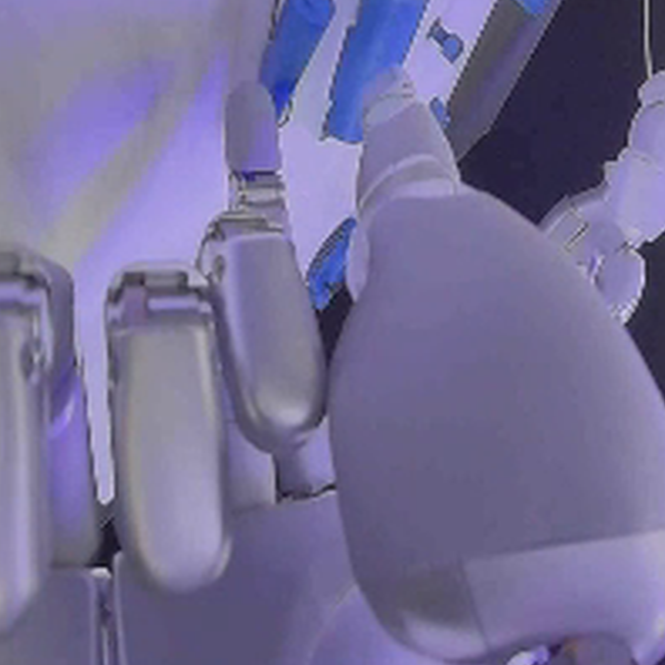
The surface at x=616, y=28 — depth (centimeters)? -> Roughly 55.5 centimeters
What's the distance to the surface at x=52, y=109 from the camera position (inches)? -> Roughly 3.6 inches
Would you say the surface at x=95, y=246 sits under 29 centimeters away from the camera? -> Yes
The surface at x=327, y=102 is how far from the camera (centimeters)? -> Roughly 16.8 centimeters
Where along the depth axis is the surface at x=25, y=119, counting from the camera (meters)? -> Roughly 0.088 meters
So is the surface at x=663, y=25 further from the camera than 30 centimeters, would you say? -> Yes
